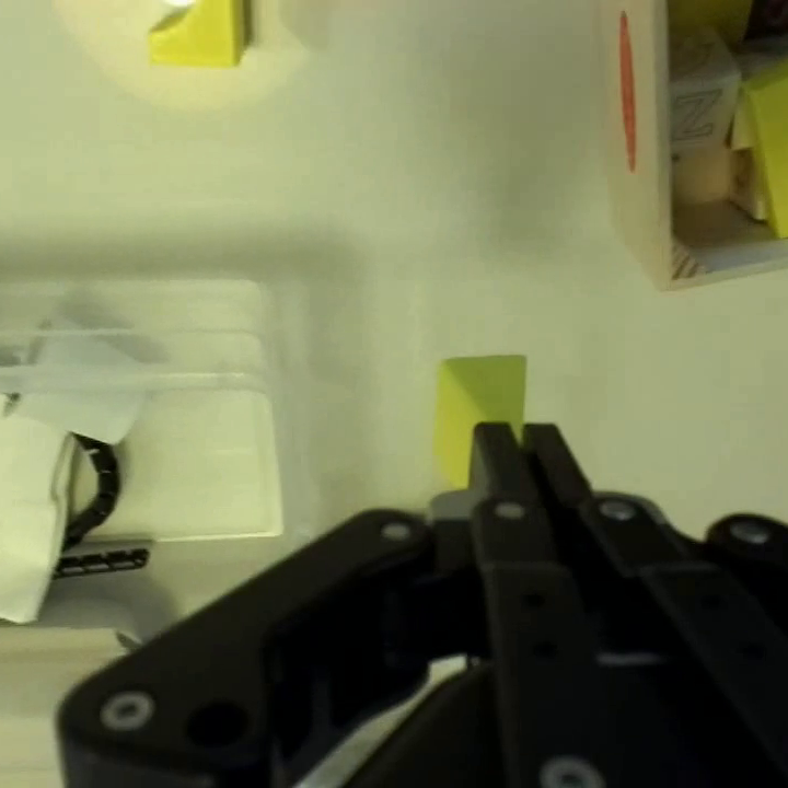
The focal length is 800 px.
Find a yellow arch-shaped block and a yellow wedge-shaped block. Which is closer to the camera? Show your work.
Yellow arch-shaped block: pixel (221, 39), depth ≈ 26.8 cm
Yellow wedge-shaped block: pixel (472, 398), depth ≈ 19.5 cm
Comparison: 19.5 < 26.8
Closer to the camera: yellow wedge-shaped block
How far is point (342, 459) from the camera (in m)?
0.407
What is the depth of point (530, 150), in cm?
32.1
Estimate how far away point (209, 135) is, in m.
0.315
